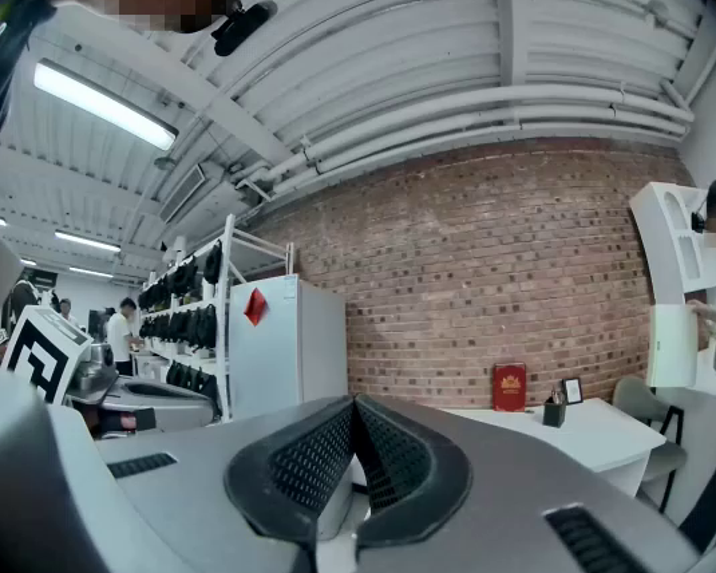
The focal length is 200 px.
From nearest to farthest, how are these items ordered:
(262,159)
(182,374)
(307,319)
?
(307,319)
(182,374)
(262,159)

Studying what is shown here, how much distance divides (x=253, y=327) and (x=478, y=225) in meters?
1.434

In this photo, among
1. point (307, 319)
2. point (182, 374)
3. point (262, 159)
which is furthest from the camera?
point (262, 159)

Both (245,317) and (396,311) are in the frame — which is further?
(396,311)

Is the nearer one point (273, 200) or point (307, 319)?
point (307, 319)

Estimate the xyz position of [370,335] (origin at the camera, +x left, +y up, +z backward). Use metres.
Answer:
(-0.081, -0.331, -1.327)

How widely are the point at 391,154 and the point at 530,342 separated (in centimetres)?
151.4

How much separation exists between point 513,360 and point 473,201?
1.020m

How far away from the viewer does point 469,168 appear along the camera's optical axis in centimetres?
121.5

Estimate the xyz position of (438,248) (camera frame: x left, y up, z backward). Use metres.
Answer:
(-0.512, 0.248, -1.227)

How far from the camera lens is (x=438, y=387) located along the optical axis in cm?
108.2

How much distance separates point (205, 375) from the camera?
1036 millimetres

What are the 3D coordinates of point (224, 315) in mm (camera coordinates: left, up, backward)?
(795, -161, -1057)

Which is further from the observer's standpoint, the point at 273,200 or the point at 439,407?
the point at 273,200

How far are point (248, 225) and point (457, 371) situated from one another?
248.5cm

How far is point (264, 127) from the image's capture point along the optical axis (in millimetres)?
1339

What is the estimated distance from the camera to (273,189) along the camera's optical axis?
1642 millimetres

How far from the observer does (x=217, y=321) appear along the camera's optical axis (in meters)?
1.032

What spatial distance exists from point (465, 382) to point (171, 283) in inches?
91.94

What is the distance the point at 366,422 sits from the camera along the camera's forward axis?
0.090 meters

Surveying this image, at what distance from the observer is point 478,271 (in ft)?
3.614

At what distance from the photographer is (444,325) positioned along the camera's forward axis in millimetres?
1133

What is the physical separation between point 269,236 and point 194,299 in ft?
3.075
